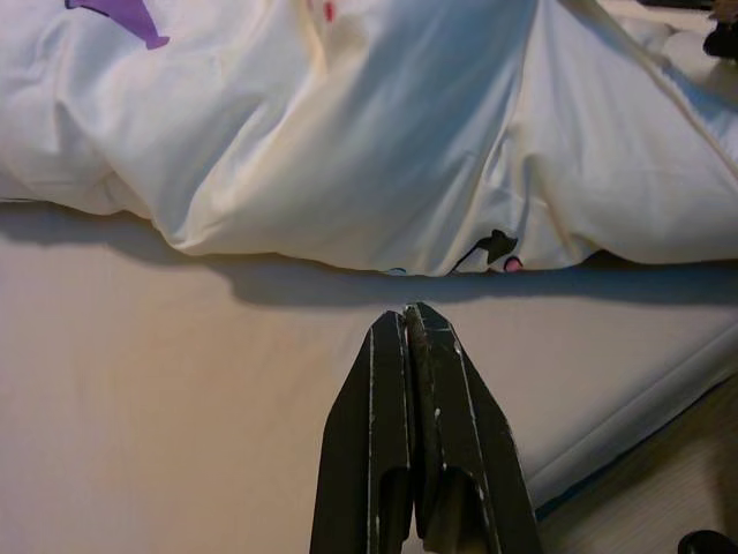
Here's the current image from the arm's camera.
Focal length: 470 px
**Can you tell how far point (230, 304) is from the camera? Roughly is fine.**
28 centimetres

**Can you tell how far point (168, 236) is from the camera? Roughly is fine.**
25 centimetres

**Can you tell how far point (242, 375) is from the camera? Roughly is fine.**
25 centimetres

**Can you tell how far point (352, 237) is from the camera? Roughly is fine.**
24 centimetres

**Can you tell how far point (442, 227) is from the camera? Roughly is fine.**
25 centimetres

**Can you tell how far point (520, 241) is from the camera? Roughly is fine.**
25 centimetres

